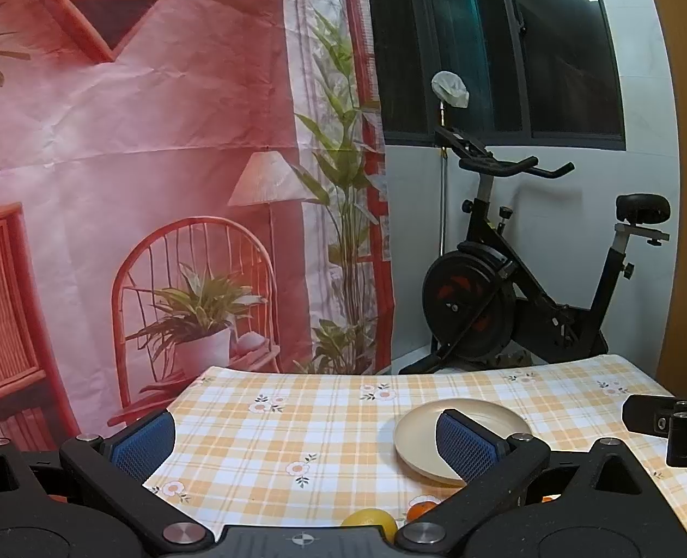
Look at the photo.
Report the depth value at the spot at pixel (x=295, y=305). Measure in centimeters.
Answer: approx. 104 centimeters
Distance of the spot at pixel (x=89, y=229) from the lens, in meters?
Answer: approx. 0.60 meters
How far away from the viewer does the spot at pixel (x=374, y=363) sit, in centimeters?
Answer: approx. 134 centimeters
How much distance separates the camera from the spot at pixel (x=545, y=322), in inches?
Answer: approx. 54 inches
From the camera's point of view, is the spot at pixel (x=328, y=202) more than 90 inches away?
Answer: no
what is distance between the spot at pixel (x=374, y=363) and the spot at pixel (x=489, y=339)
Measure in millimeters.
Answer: approx. 565 millimeters
